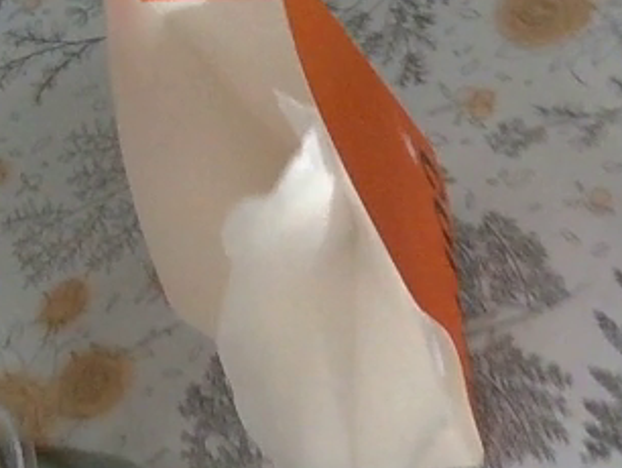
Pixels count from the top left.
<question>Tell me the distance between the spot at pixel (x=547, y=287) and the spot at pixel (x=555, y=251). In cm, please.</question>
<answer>1.5 centimetres</answer>
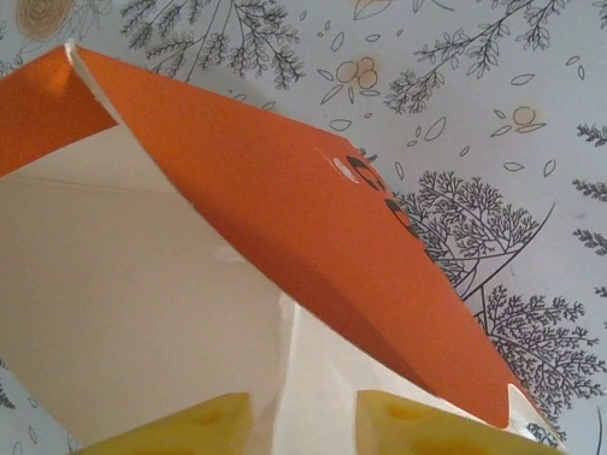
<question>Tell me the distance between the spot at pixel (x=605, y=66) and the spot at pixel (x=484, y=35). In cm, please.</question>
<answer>4.4 centimetres</answer>
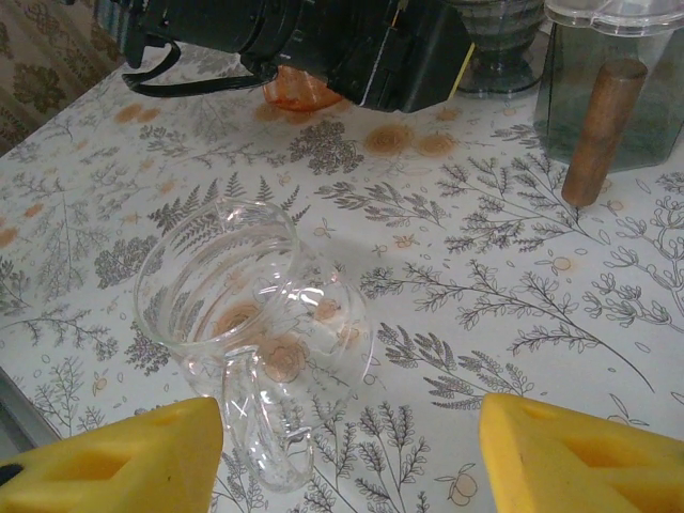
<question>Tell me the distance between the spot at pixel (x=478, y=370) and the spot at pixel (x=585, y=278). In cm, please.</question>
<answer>8.1 centimetres</answer>
